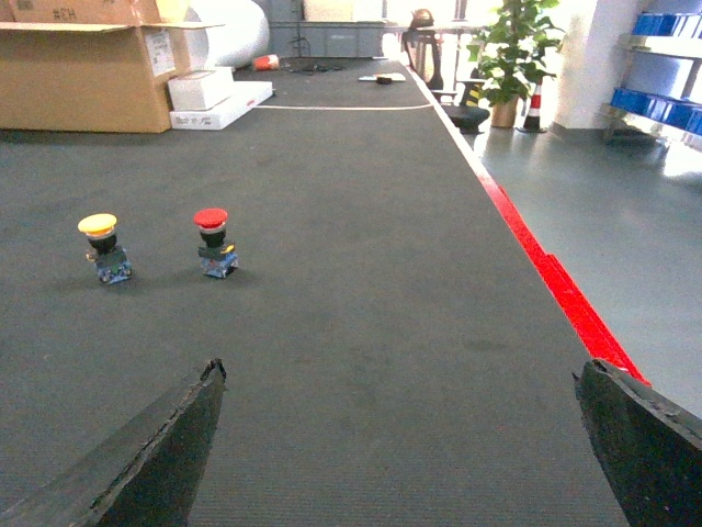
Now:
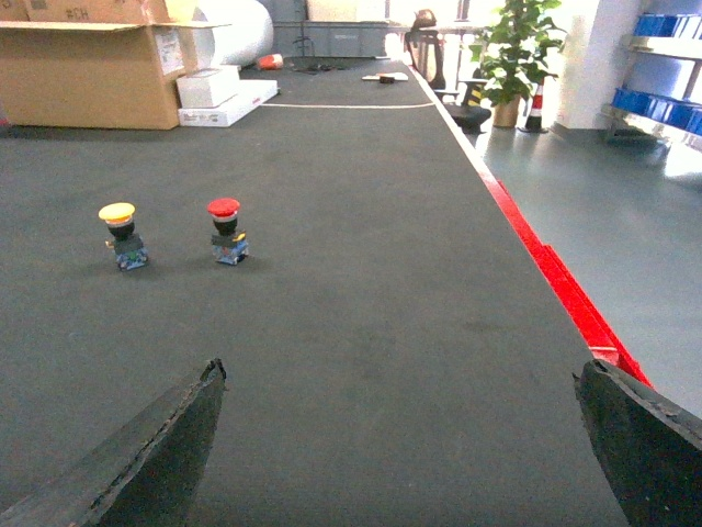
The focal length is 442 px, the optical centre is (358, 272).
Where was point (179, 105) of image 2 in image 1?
[170, 108]
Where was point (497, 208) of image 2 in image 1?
[498, 215]
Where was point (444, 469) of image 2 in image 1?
[446, 509]
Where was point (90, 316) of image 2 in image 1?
[68, 336]
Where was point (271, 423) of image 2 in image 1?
[258, 456]
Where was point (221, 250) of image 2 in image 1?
[208, 263]
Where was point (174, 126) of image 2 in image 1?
[166, 129]
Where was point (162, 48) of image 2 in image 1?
[153, 50]
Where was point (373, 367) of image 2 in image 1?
[369, 391]
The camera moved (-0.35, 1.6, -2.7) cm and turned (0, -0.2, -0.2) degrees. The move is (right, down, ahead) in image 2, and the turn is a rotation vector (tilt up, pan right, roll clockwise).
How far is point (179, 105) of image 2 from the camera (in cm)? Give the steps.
Same point in image 1: (170, 108)
Lens distortion: small
Without the rotation = (170, 108) rotated by (0, 0.2, 0.2) degrees = (172, 108)
Disparity in x = 172 − 179 = -7 px, too small to triangulate
Depth by eye ≈ 120.2 cm
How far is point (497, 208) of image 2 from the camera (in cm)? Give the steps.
Same point in image 1: (498, 215)
Lens distortion: small
Without the rotation = (498, 215) rotated by (0, 0.2, 0.2) degrees = (500, 215)
Disparity in y = 215 − 208 = 7 px, too small to triangulate
Depth by eye ≈ 75.7 cm
